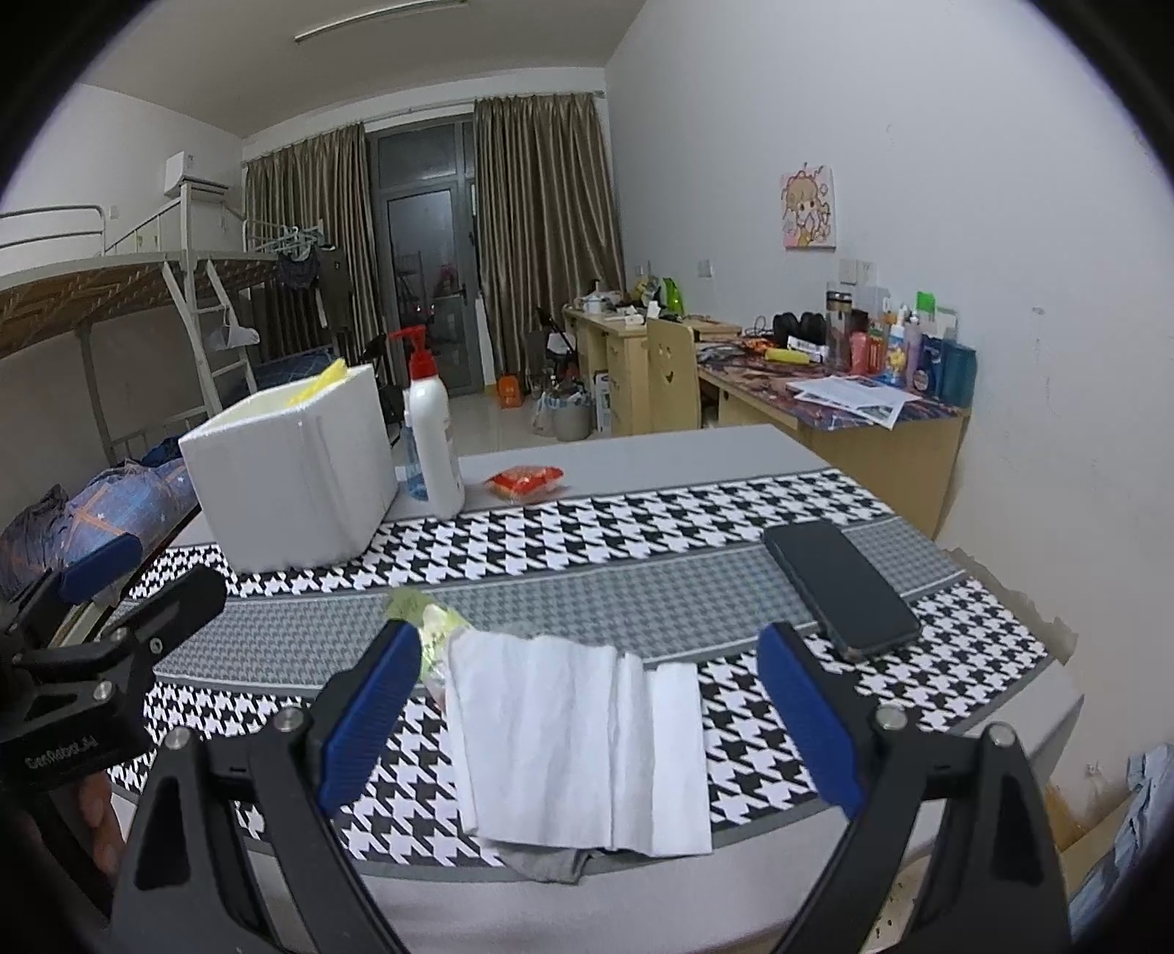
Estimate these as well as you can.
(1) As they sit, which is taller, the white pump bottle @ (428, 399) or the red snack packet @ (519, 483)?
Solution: It's the white pump bottle.
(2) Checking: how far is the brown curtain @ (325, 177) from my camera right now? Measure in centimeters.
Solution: The camera is 261.2 centimetres from the brown curtain @ (325, 177).
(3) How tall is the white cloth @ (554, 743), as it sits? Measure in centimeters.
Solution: I'd say 5.2 centimetres.
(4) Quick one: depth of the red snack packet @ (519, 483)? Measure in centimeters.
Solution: Looks like 47.7 centimetres.
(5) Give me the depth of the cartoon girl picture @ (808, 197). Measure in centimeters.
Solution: The depth is 115.5 centimetres.
